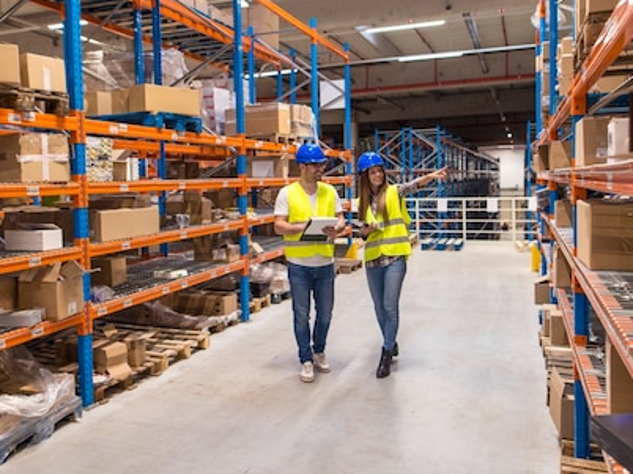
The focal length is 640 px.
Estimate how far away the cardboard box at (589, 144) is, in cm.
338.4
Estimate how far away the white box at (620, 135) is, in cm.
253.7
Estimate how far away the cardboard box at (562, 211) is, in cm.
521.5
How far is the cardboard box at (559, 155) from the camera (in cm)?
539.5
